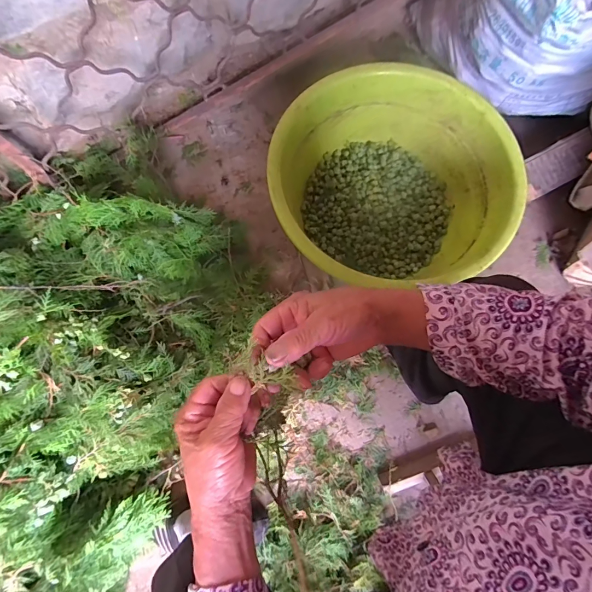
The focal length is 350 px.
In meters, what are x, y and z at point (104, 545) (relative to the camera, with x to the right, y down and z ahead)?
(-0.324, 0.422, 0.586)

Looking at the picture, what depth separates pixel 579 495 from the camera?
0.254 metres

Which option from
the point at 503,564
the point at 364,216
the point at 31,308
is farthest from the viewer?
the point at 364,216

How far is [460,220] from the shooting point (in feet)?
2.431

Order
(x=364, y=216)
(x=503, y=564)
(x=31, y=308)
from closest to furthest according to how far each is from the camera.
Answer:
(x=503, y=564), (x=31, y=308), (x=364, y=216)

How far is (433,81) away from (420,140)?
5.29 inches

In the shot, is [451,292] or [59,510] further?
[59,510]

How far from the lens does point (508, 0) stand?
569 mm

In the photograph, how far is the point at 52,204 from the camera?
0.694m

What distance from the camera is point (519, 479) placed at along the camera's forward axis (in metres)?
0.315

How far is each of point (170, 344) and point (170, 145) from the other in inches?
19.10

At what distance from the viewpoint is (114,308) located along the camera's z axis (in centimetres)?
65.5

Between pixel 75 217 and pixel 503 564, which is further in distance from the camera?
pixel 75 217

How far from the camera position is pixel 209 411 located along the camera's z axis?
0.294m

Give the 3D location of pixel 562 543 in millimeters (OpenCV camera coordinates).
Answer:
(169, 157, 220)

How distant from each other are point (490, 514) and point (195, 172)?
81.4 cm

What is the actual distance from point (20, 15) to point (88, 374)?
0.629 m

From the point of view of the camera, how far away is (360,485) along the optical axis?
673 mm

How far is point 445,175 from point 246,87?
0.519 m

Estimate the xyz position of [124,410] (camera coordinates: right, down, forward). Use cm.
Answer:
(-29.7, 19.8, 59.9)

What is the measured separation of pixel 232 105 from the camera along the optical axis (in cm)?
84.8

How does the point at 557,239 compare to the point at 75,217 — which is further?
the point at 557,239

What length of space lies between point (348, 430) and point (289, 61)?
84.5cm
